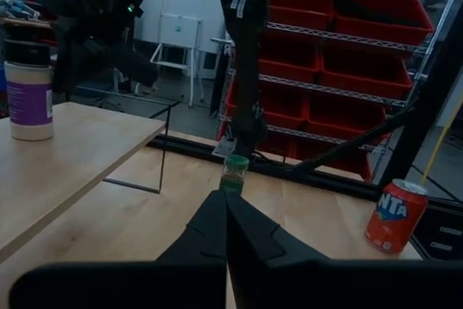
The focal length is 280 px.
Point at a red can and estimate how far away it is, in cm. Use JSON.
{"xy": [401, 206], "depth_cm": 47.4}
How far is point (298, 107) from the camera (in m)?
2.17
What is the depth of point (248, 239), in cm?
7.1
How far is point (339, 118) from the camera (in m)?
2.15
